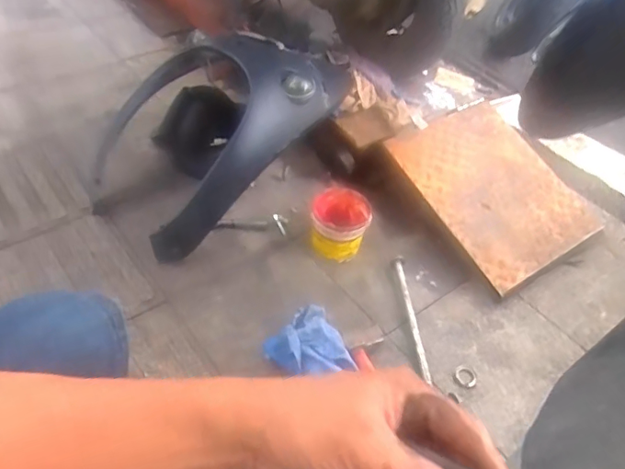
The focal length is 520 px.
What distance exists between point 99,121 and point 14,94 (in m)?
0.27

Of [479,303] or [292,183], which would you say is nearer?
[479,303]

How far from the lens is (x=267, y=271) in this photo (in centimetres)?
108.1

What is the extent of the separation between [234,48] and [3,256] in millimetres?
696

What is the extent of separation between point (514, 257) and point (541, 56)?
59.3 cm

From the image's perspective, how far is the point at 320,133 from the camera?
1185mm

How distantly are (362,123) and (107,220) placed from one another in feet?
1.97

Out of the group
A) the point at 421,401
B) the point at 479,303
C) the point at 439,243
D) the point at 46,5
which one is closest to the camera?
the point at 421,401

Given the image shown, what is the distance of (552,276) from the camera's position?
1.11 metres

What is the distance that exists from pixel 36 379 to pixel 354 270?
32.48 inches

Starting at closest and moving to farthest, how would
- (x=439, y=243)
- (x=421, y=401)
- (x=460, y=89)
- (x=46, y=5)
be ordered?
(x=421, y=401) → (x=439, y=243) → (x=460, y=89) → (x=46, y=5)

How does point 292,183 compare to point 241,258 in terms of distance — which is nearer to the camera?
point 241,258

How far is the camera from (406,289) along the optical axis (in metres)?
1.05

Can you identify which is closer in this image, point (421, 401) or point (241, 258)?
point (421, 401)

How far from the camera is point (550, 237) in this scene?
45.13 inches

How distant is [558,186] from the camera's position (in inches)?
47.79

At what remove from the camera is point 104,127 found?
128.1 cm

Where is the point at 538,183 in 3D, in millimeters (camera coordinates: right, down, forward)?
(517, -117, 1197)

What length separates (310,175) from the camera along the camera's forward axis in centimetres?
128.9

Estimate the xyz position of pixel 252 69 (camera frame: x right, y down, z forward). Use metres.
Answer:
(-0.151, -0.415, 1.315)

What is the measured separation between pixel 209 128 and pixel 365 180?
394mm

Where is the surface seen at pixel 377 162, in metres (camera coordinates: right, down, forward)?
(0.148, -0.165, 1.197)

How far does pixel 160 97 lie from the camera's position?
4.194 feet
